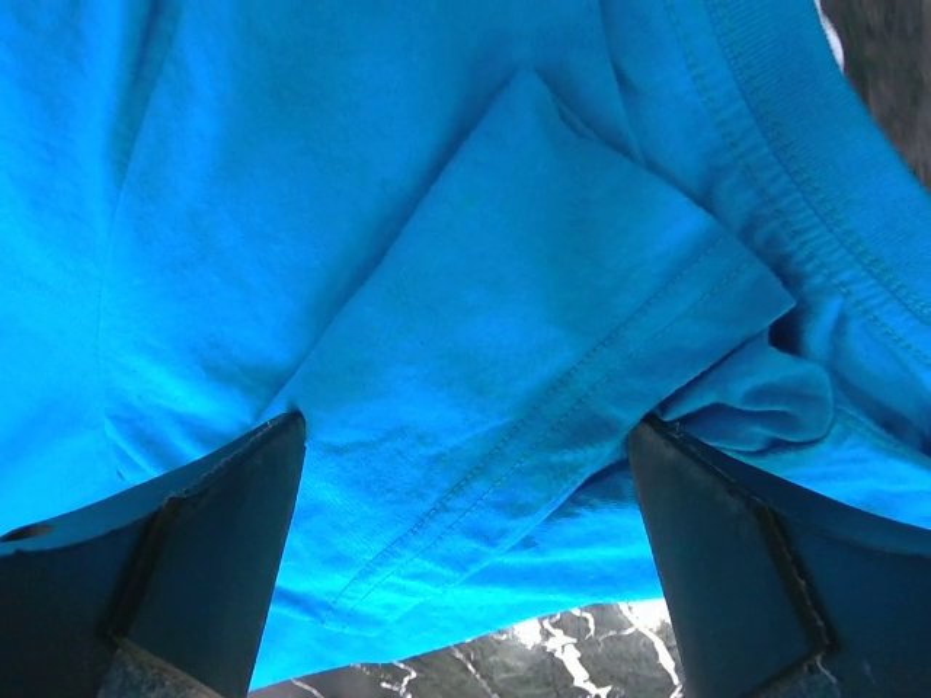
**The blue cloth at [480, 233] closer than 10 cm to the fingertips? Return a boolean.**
true

